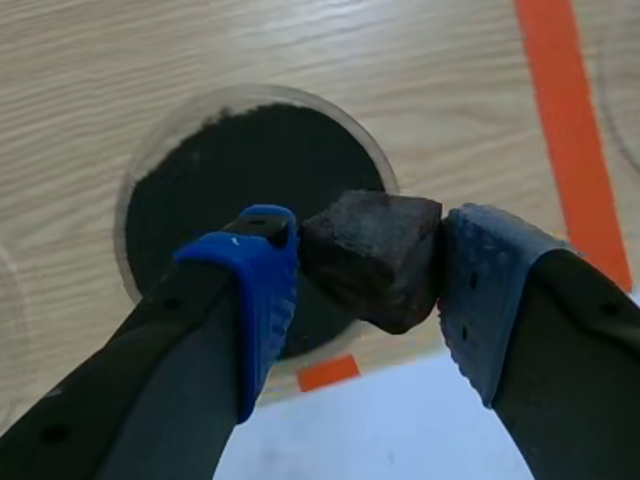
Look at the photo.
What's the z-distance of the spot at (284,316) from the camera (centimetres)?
roughly 13.9 cm
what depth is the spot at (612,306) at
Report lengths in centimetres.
roughly 10.3 cm
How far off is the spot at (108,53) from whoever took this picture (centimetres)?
roughly 20.9 cm
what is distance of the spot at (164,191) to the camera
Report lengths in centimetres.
roughly 21.1 cm
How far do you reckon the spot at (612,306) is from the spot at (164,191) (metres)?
roughly 0.146 m
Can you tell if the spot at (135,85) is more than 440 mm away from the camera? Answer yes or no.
no
